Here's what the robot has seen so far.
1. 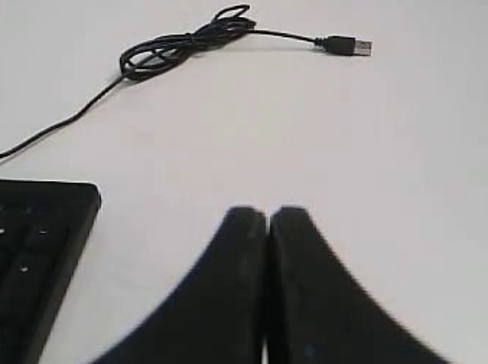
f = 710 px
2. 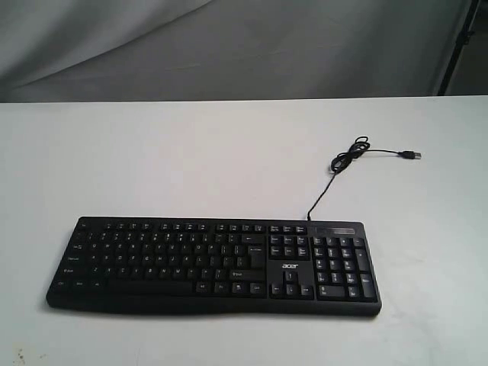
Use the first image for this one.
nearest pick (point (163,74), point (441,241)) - Point (441,241)
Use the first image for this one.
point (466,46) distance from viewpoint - 49 centimeters
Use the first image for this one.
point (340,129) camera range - 42 centimeters
